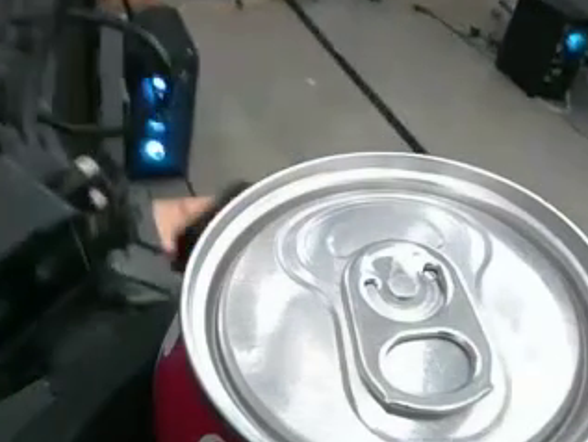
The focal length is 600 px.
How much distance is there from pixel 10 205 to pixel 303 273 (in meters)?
0.134

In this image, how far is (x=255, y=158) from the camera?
2.504 metres

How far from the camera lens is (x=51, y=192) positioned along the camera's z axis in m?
0.185

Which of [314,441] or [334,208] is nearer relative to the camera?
[314,441]

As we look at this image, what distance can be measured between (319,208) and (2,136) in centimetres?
19.3

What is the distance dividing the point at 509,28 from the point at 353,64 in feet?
3.250

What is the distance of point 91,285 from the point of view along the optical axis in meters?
0.213

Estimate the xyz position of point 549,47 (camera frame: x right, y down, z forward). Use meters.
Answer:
(1.440, -0.975, 3.303)

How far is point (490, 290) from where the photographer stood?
76 mm

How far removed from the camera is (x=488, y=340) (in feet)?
0.231

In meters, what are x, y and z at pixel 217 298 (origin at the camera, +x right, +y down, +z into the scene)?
(-0.009, 0.009, 0.072)

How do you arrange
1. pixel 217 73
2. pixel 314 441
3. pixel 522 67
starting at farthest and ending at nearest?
pixel 522 67, pixel 217 73, pixel 314 441

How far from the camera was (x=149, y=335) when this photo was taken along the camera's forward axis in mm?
89

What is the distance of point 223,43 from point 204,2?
0.646 m

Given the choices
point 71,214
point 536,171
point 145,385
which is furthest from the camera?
point 536,171

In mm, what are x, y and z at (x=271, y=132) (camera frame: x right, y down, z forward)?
(-95, -391, 2700)

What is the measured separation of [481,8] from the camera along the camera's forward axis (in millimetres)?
4660

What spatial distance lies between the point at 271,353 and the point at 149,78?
205.7 centimetres

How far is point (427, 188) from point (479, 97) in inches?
136.96

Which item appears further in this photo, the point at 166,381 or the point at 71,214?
the point at 71,214

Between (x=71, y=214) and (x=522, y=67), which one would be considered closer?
(x=71, y=214)

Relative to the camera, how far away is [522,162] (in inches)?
111.25

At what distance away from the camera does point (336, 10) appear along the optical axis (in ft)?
13.616
